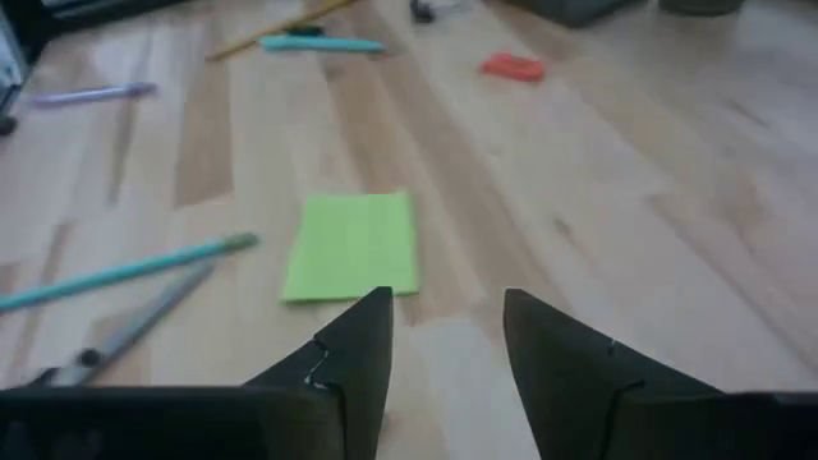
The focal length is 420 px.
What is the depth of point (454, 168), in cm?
28.0
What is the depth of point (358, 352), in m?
0.07
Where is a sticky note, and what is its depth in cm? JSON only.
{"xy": [354, 247], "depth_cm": 24.7}
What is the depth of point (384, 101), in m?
0.34
